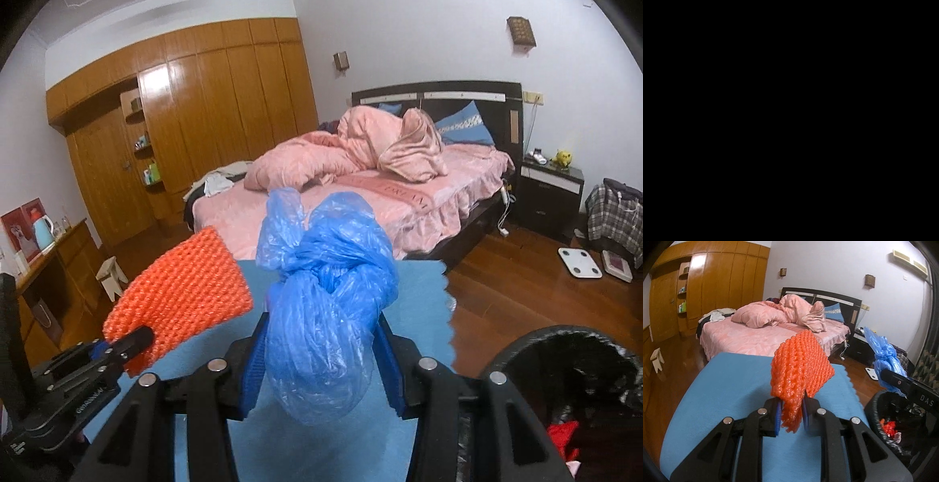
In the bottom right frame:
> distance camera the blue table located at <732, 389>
Approximately 12 inches.
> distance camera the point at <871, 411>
Approximately 11 inches.
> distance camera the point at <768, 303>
Approximately 49 inches.
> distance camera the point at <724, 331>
Approximately 32 inches.
